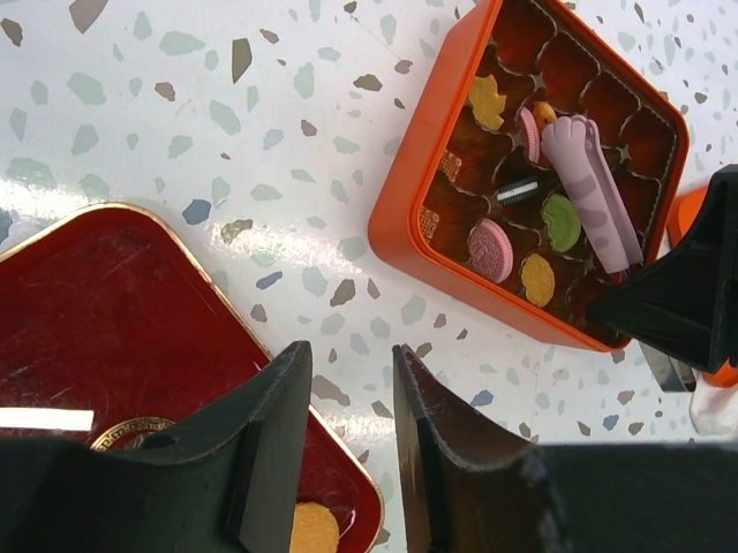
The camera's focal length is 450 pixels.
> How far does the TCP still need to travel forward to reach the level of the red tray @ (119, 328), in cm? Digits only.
5.2
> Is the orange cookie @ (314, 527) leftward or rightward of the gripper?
left
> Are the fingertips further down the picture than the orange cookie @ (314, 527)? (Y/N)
N
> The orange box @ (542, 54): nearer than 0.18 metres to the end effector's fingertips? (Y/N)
N
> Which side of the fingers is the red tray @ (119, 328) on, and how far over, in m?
left by 0.121
